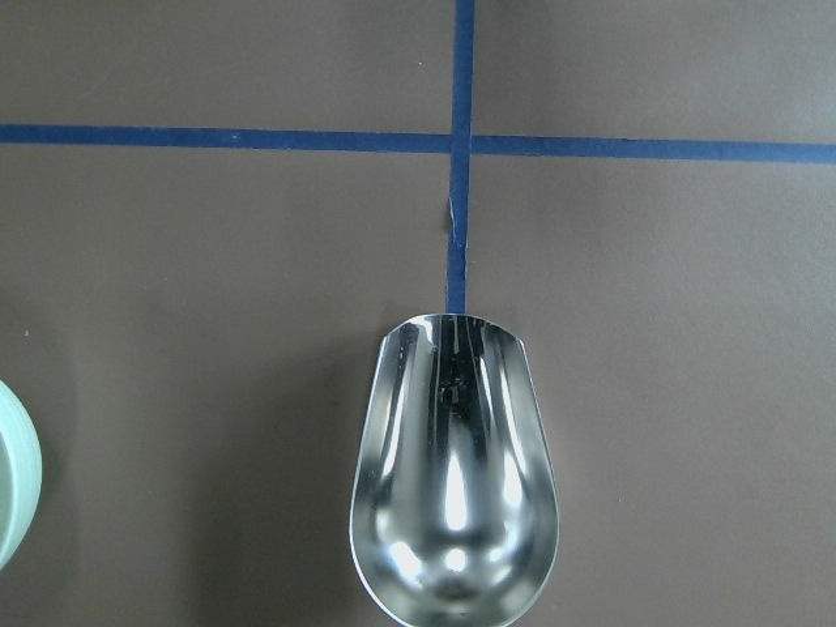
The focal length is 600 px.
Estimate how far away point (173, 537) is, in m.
0.319
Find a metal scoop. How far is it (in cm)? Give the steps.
Pixel: (453, 525)
Opposite edges: (357, 470), (550, 470)
Size in the image = 550 − 357 = 193 px
Actual size ≈ 9.4 cm
Depth = focal length × actual size ÷ size in the image = 600 × 9.4 ÷ 193 = 29.2 cm
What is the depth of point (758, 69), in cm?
31.9
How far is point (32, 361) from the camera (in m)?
0.319
